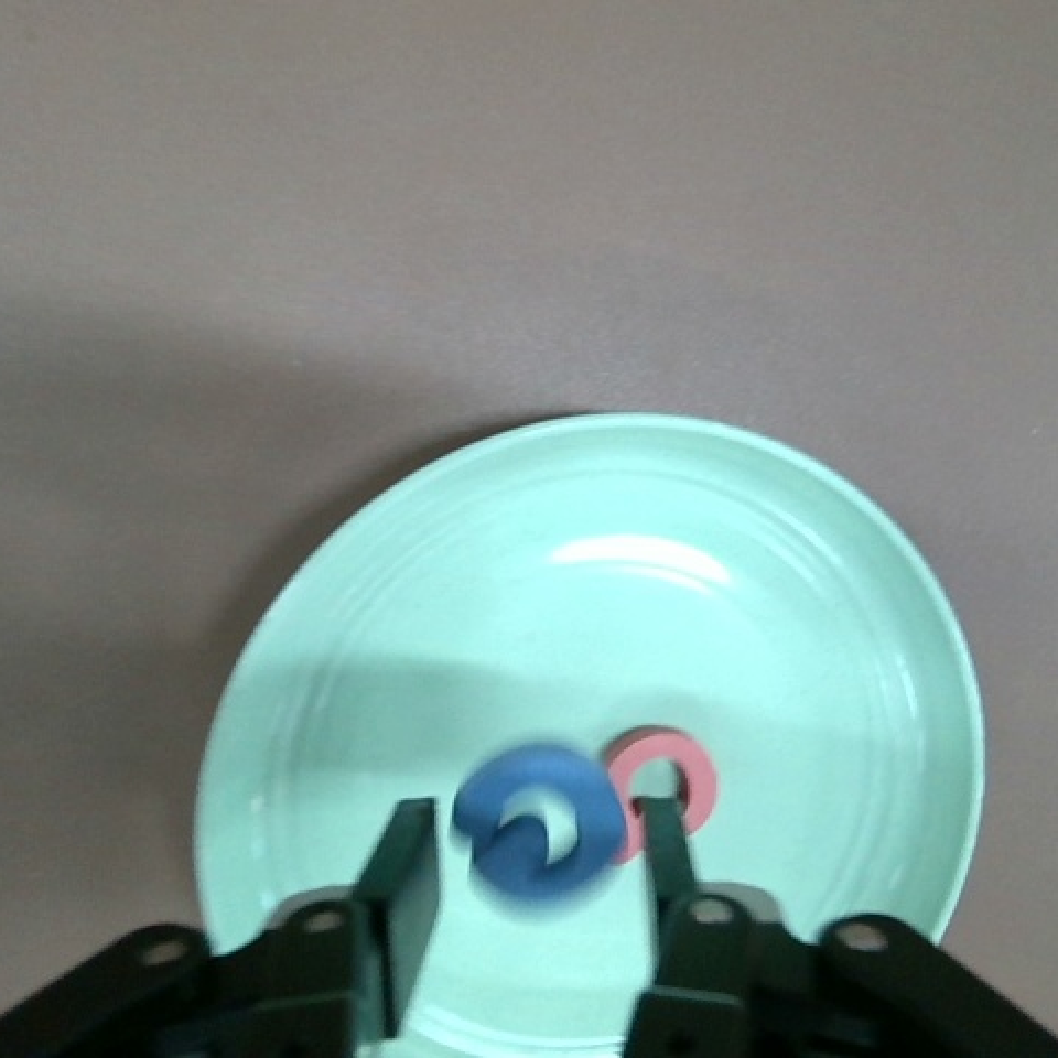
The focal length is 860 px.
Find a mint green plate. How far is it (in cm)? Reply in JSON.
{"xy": [585, 578], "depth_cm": 21.6}
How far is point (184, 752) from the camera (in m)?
0.21
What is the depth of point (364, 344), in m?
0.20
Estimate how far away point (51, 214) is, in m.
0.19
